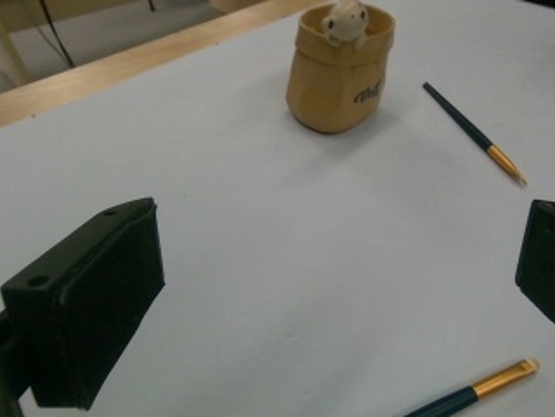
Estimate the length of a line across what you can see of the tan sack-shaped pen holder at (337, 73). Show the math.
Physical span ≈ 7.2 cm
Opposite edges: (293, 58), (384, 76)
Apparent span = √((384 - 293)² + (76 - 58)²) = 93 px
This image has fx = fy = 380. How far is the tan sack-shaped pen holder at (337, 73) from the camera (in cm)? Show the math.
Depth = focal length · physical span / apparent span = 380 · 7.2 / 93 = 29.4 cm
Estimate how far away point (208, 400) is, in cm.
17.6
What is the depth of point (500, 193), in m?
0.273
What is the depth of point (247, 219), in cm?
25.1
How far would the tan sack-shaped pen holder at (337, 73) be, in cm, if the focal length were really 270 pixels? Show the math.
Depth = focal length · physical span / apparent span = 270 · 7.2 / 93 = 20.9 cm
